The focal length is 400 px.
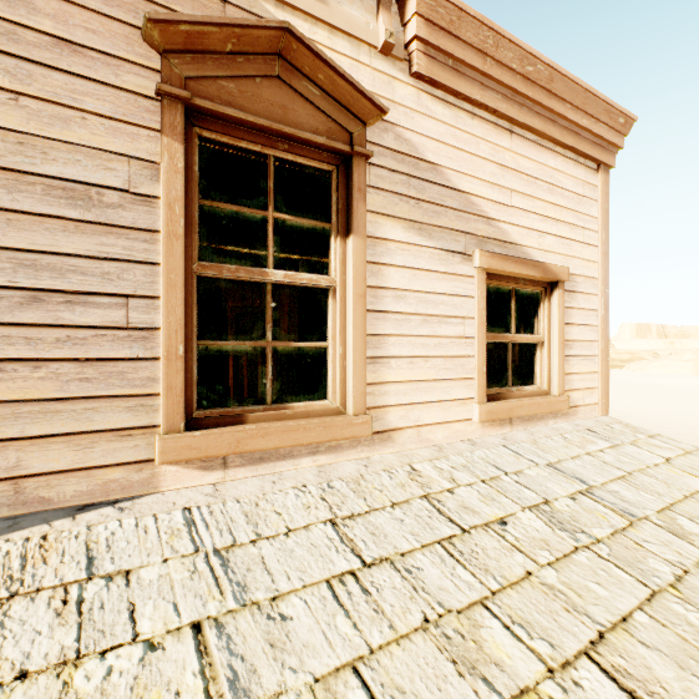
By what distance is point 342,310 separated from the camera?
2.59 m

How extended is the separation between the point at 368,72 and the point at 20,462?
9.70 ft

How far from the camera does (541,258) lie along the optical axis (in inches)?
147

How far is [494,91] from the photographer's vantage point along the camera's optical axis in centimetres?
327

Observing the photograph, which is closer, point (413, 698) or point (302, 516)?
point (413, 698)

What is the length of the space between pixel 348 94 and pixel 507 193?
1.70 meters

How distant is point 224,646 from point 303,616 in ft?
0.92

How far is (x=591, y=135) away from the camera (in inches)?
160

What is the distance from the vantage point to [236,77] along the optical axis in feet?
7.09

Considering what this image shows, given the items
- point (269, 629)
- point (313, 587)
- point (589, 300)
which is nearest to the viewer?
point (269, 629)

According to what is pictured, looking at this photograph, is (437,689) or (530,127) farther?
(530,127)

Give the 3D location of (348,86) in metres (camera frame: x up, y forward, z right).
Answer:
(1.59, 2.43, -0.01)

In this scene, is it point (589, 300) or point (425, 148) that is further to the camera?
point (589, 300)

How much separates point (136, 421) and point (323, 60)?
2.24 metres

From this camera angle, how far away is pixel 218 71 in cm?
209

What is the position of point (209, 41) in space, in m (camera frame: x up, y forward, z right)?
(1.57, 2.02, -0.72)

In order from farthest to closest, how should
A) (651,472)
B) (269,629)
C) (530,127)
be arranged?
(530,127), (651,472), (269,629)

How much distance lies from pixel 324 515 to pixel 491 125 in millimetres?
3273

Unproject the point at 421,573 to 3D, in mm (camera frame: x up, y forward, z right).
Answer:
(-947, 1688, 301)

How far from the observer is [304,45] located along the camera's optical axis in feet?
7.39

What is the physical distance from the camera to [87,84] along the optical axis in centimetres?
179

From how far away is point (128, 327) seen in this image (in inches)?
73.7

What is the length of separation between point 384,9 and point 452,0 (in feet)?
1.70
